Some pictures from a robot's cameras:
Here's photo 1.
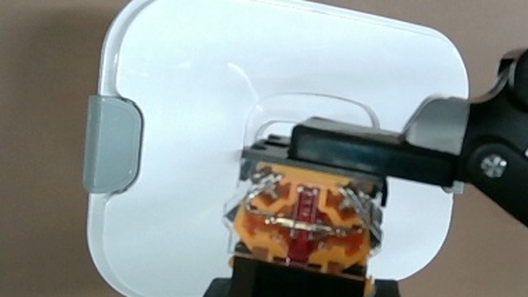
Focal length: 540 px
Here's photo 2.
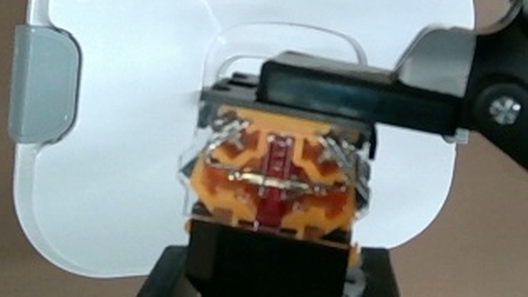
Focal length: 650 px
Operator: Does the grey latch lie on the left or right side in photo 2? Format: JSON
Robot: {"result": "left"}
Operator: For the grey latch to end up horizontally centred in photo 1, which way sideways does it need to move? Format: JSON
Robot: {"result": "right"}
